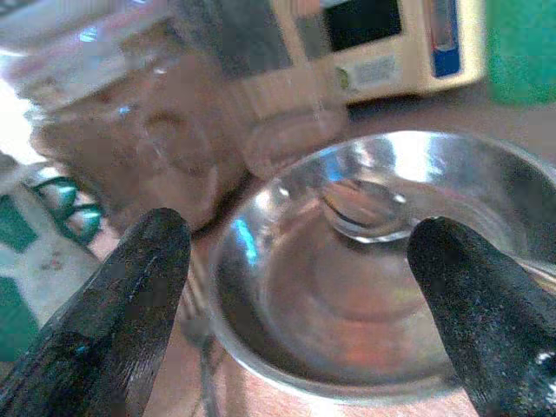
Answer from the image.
With the small spoon at (366,209) as zero, what's the depth of pixel (417,20)? Roughly is fine.
about 3 cm
Say the depth of pixel (248,140). Roughly is fine.
about 26 cm
How far back from the lens is the shiny steel bowl at (366,270)? Roughly is fine.
about 18 cm
